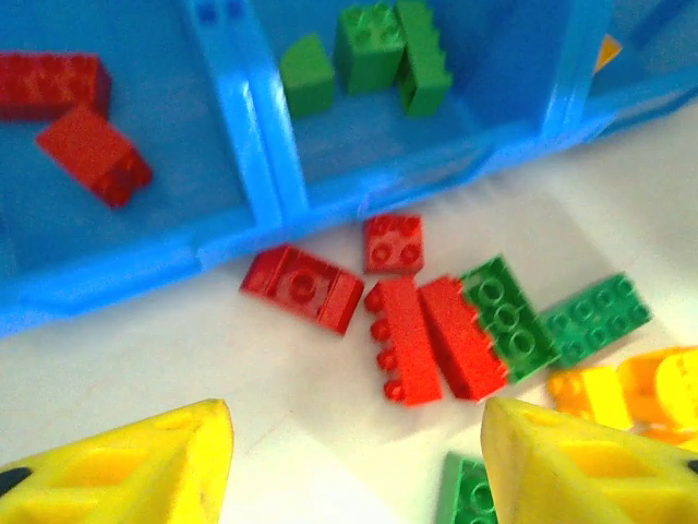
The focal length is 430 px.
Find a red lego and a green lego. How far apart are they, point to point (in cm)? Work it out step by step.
Red lego: pixel (81, 139), depth ≈ 21.6 cm
Green lego: pixel (604, 311), depth ≈ 24.1 cm
Offset across the image ≈ 29.6 cm
Depth offset = 24.1 − 21.6 = 2.5 cm
Distance = √(offset across the image² + depth offset²) = √(29.6² + 2.5²) = 29.7 cm
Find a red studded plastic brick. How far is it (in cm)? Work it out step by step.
Location: (309, 286)
Opposite edges: (254, 262), (355, 307)
Apparent size = √((355 − 254)² + (307 − 262)²) = 111 px
Physical size ≈ 5.9 cm
Depth = focal length × physical size ÷ apparent size = 430 × 5.9 ÷ 111 = 22.9 cm
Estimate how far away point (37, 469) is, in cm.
6.4
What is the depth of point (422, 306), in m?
0.223
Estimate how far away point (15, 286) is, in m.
0.175
